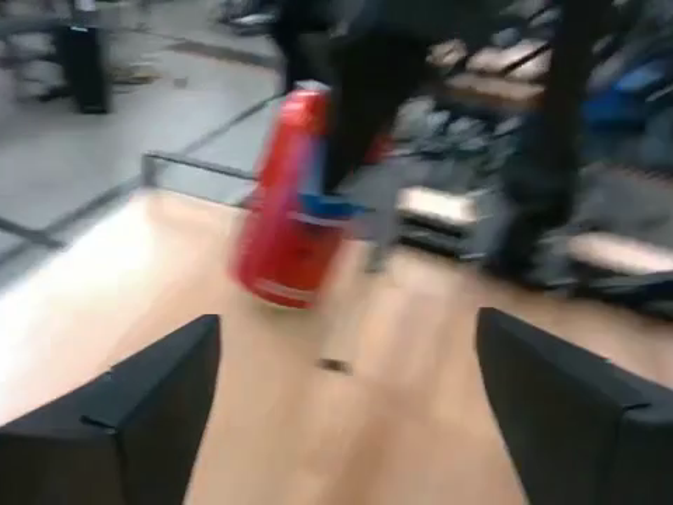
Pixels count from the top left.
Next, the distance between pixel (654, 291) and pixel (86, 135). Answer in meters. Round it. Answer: 3.0 m
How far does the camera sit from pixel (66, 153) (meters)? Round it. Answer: 2.5 m
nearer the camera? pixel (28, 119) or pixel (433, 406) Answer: Pixel (433, 406)
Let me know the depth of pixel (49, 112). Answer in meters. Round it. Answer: 2.9 m
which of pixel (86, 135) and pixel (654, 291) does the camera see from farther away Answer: Pixel (86, 135)
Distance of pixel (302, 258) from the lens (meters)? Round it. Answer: 0.3 m
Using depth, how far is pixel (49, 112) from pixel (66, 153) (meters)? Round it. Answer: 0.7 m
